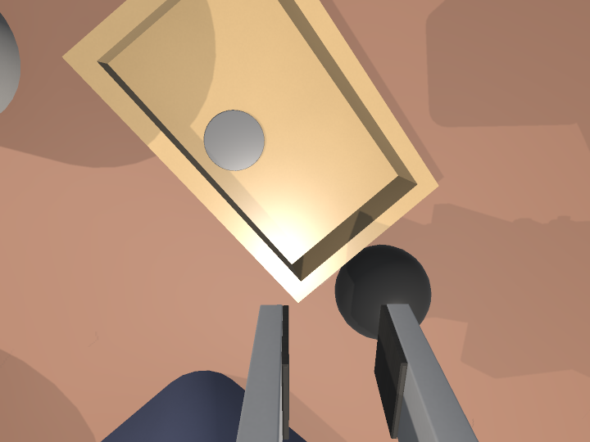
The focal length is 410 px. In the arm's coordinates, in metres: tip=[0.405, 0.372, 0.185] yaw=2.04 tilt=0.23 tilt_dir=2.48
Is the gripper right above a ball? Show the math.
Ball: at (380, 286)
Going straight down, the gripper lands at: (269, 220)
Gap right in the picture ≈ 0.039 m
Gap up in the picture ≈ -0.020 m
Picture right, in the arm's axes = (cos(yaw), sin(yaw)) = (cos(2.04), sin(2.04)) = (-0.452, 0.892)
Picture up, in the arm's axes = (-sin(yaw), cos(yaw)) = (-0.892, -0.452)
Move = gap right × picture right + gap up × picture up = 0.039 × (-0.452, 0.892) + (-0.020) × (-0.892, -0.452) = (0.000, 0.044) m
Target = tip + move = (0.405, 0.372) + (0.000, 0.044) = (0.405, 0.416) m
Distance to move = √(0.000² + 0.044²) = 0.044 m
Lined up (within 0.02 m)? 0.044 ≥ 0.02, so no
